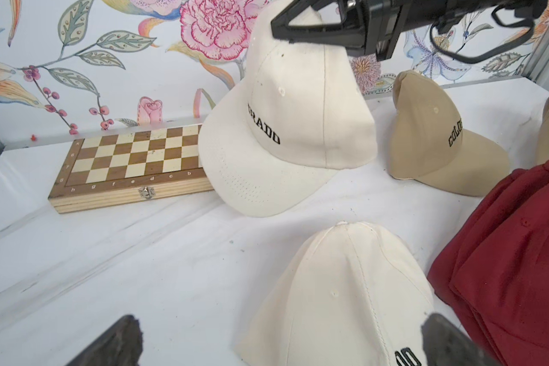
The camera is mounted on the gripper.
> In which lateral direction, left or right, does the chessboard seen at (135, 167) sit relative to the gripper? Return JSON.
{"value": "left"}
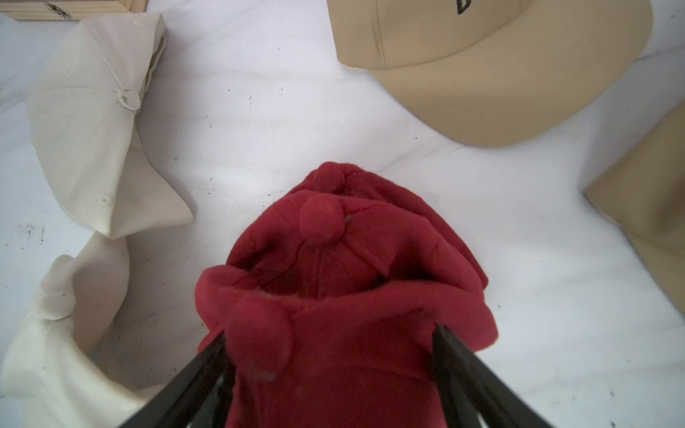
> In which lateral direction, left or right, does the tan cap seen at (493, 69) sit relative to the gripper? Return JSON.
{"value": "right"}
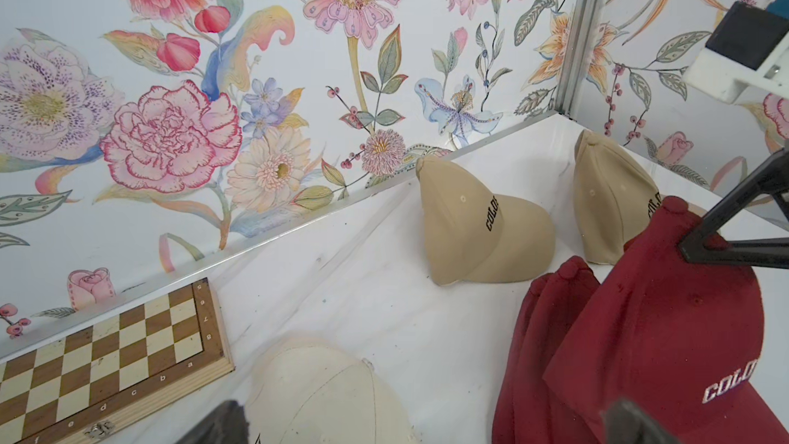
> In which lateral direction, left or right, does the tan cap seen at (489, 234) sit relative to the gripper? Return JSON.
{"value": "right"}
